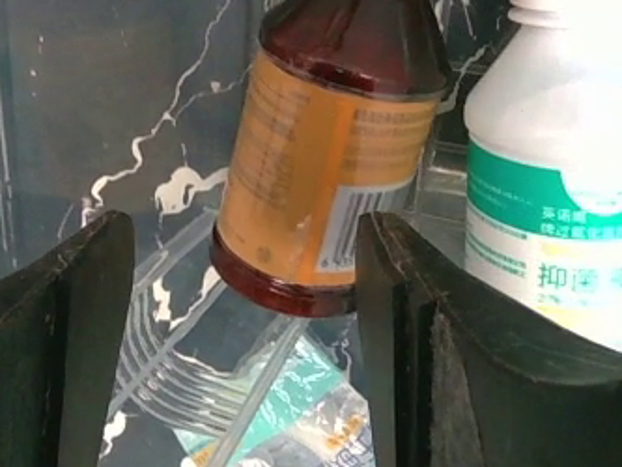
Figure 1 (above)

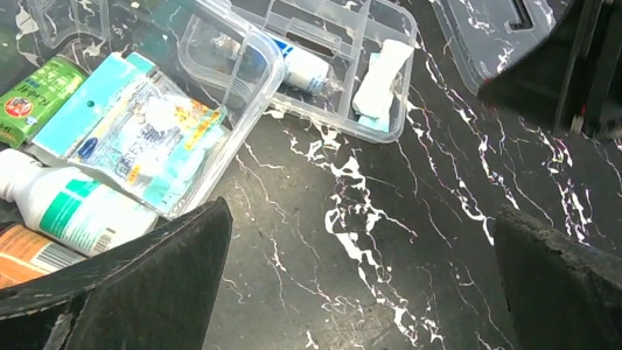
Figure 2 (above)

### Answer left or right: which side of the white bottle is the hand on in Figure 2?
Right.

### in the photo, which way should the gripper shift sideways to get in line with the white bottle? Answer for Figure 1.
Right.

